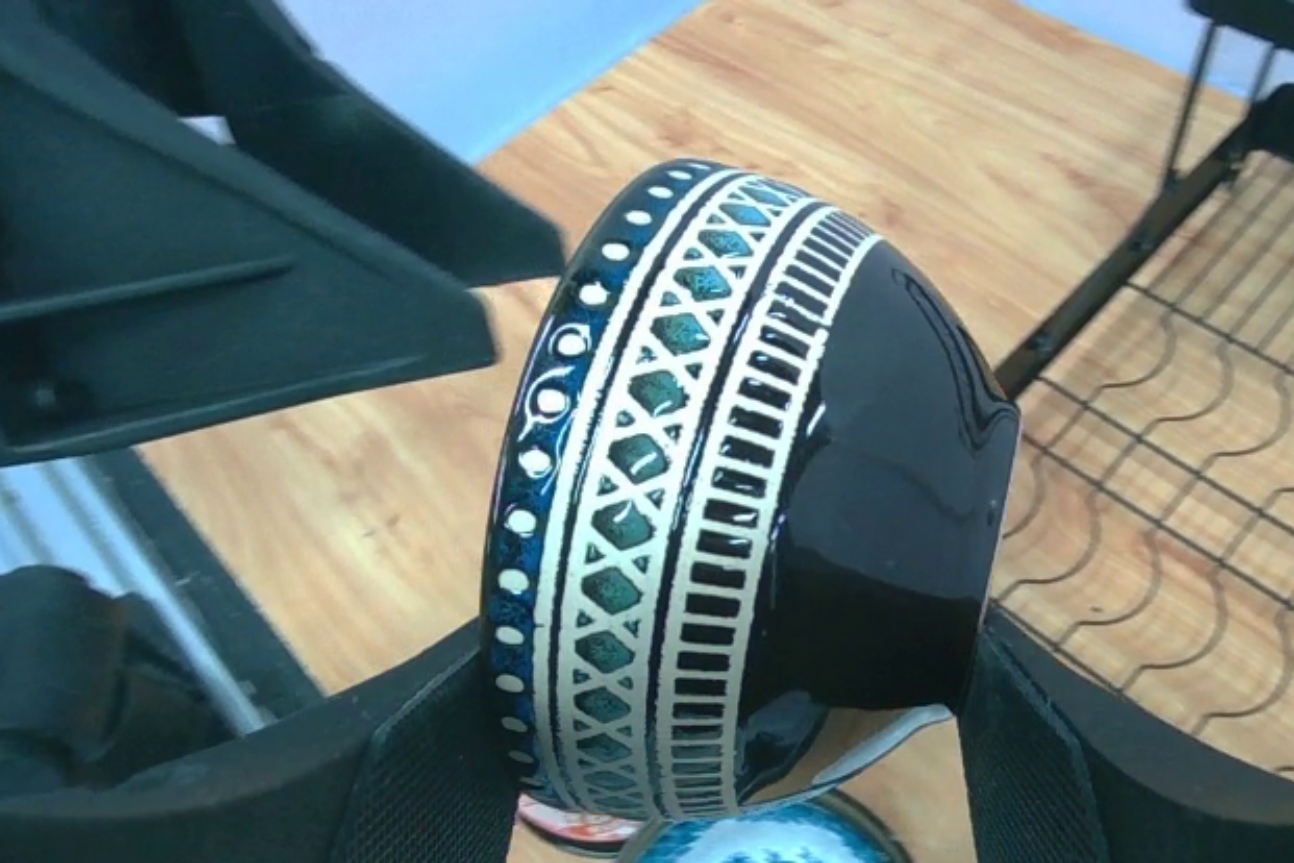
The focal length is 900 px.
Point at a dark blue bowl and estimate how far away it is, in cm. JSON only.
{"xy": [763, 436], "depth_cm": 10.8}
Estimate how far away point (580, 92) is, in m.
0.716
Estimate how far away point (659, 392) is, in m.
0.107
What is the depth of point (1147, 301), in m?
0.553
